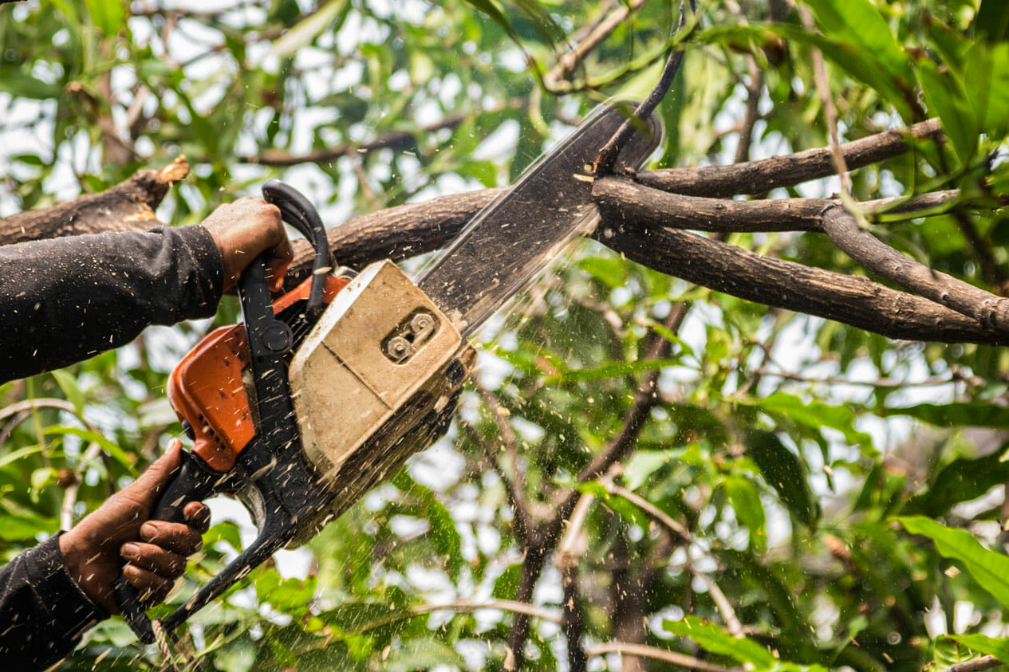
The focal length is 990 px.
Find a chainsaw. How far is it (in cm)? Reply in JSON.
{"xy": [359, 359], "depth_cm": 99.2}
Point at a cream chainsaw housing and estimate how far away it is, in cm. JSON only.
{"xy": [373, 385], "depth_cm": 99.7}
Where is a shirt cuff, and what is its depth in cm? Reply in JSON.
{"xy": [61, 591], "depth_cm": 107.1}
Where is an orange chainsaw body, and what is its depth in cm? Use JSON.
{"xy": [226, 383], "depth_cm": 100.9}
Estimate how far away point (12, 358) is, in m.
0.865
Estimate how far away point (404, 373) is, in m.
1.001
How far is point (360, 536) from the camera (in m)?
1.422
